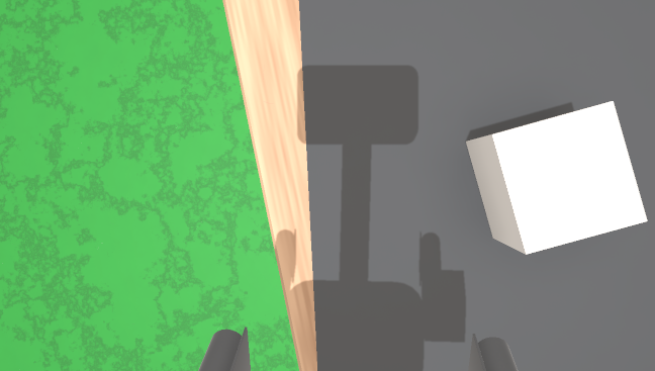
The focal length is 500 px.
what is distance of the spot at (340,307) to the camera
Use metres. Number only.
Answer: 0.310
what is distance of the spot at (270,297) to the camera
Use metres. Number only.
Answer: 1.267
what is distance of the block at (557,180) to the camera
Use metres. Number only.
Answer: 0.240
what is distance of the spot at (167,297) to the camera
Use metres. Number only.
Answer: 1.282
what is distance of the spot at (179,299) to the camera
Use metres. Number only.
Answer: 1.280
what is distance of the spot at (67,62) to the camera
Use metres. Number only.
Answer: 1.278
